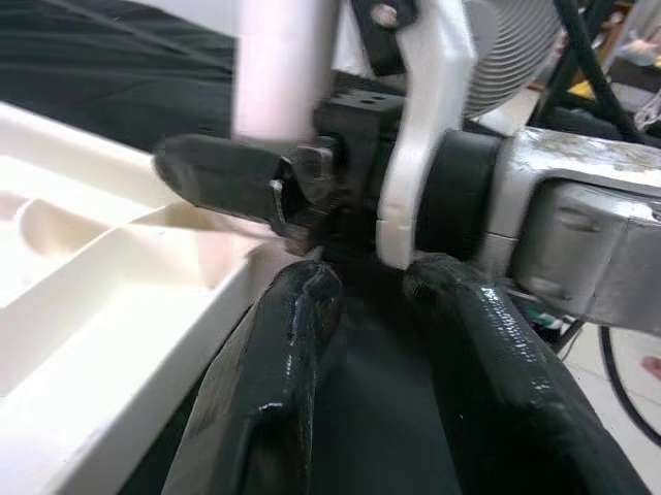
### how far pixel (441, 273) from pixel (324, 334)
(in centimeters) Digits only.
2.6

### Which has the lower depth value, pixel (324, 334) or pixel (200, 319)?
pixel (324, 334)

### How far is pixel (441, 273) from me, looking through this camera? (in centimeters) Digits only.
8.1

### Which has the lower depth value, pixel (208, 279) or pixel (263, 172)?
pixel (263, 172)

